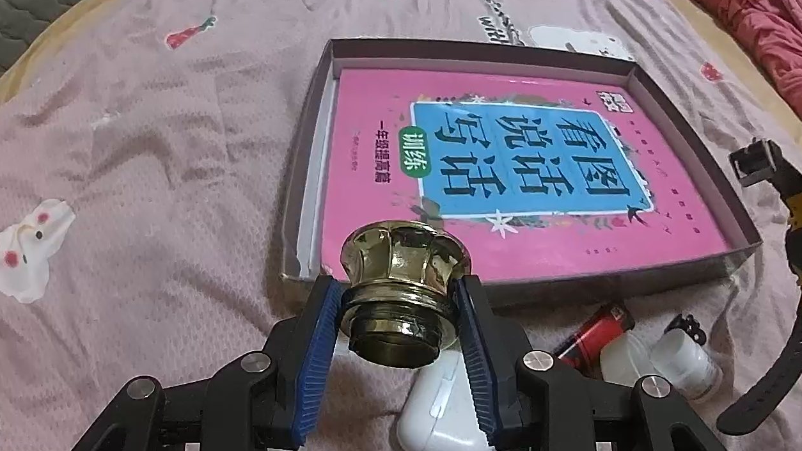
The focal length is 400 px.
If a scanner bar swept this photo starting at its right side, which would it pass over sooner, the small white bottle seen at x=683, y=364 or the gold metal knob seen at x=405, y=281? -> the small white bottle
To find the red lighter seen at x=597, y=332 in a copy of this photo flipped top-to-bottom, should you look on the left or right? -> right
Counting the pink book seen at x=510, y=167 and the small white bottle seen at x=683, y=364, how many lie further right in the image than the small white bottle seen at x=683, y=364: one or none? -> none
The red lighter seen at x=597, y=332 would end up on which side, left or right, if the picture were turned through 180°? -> left
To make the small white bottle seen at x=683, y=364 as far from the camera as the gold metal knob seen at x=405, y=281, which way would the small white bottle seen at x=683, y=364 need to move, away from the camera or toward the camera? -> toward the camera
